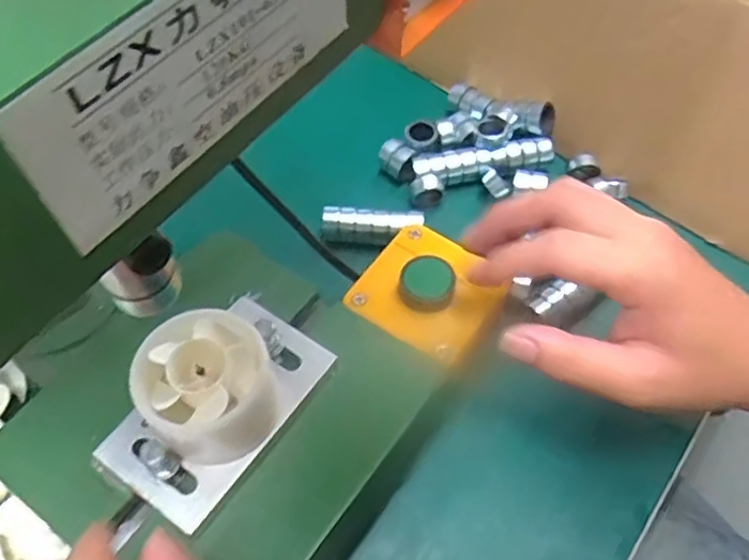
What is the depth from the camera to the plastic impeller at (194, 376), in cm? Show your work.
Edges: (203, 309), (203, 464)
Actual size across the line of sight ≈ 6.7 cm
Apparent size = 464 - 309 = 155 px
Focal length ≈ 670 px
Depth = focal length * actual size / apparent size = 670 * 6.7 / 155 = 29.0 cm
